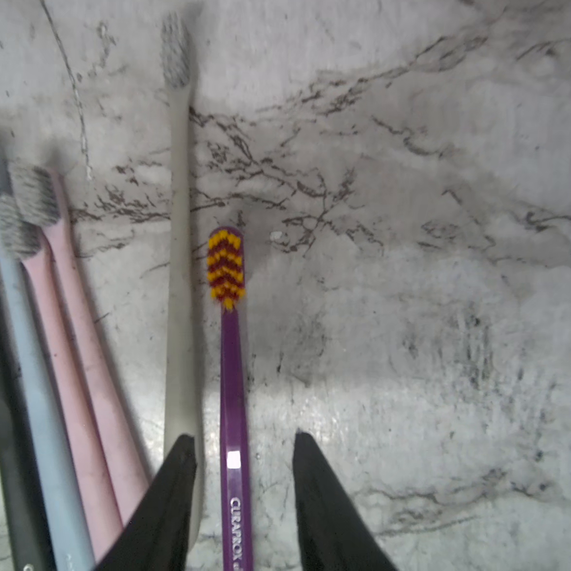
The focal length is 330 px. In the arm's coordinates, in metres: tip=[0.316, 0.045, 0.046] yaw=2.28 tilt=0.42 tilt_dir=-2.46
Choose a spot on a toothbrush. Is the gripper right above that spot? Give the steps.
Toothbrush: at (225, 240)
Going straight down, the gripper lands at: (245, 402)
Error right in the picture ≈ -0.008 m
Error up in the picture ≈ 0.060 m
Picture right, in the arm's axes = (cos(yaw), sin(yaw)) = (cos(2.28), sin(2.28)) = (-0.651, 0.759)
Picture up, in the arm's axes = (-sin(yaw), cos(yaw)) = (-0.759, -0.651)
Move = error right × picture right + error up × picture up = -0.008 × (-0.651, 0.759) + 0.060 × (-0.759, -0.651) = (-0.040, -0.045) m
Target = tip + move = (0.316, 0.045) + (-0.040, -0.045) = (0.276, 0.000) m
Length of the move = √((-0.040)² + (-0.045)²) = 0.060 m
Lined up (within 0.02 m)? 0.060 ≥ 0.02, so no
